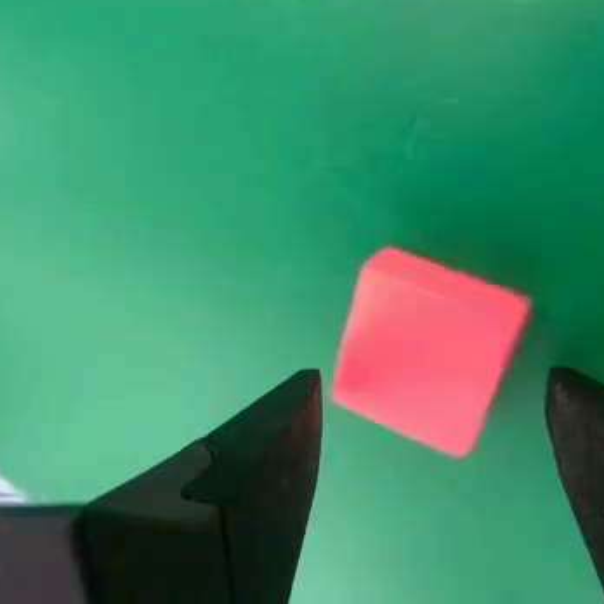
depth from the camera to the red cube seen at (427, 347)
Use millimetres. About 103 mm from the camera.
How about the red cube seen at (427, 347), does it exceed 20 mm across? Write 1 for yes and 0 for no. 1
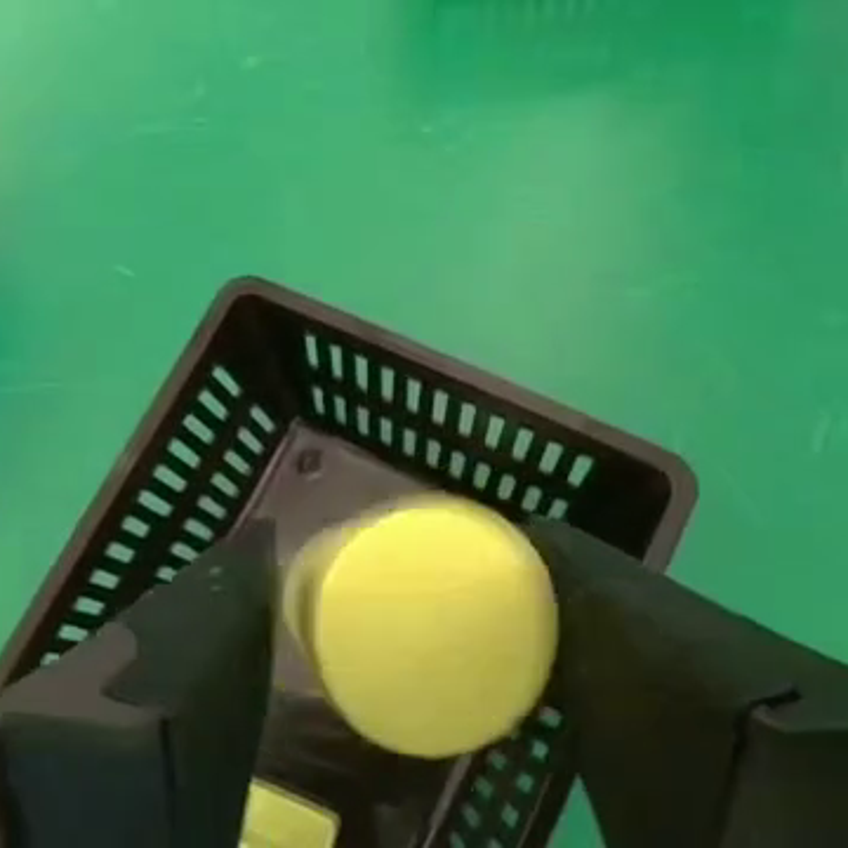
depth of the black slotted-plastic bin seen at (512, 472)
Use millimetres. About 181 mm from the camera.
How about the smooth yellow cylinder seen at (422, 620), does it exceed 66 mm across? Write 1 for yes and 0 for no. 0
